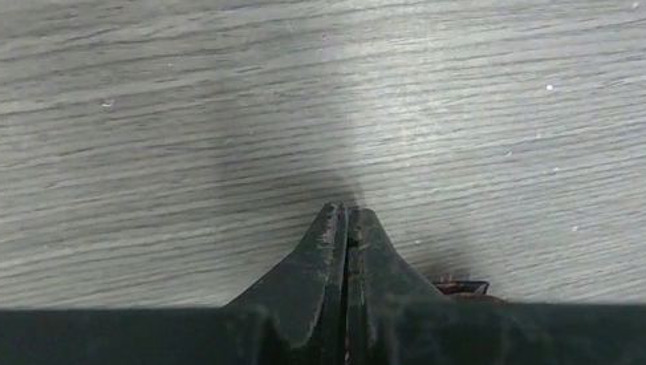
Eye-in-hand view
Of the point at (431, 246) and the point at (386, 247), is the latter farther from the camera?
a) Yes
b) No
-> b) No
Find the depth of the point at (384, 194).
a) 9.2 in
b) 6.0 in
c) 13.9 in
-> b) 6.0 in
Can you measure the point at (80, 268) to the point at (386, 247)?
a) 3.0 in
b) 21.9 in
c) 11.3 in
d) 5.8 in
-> a) 3.0 in
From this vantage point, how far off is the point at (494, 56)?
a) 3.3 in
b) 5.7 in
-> b) 5.7 in
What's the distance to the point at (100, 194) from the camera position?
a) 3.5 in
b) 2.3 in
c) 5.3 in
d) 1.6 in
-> c) 5.3 in
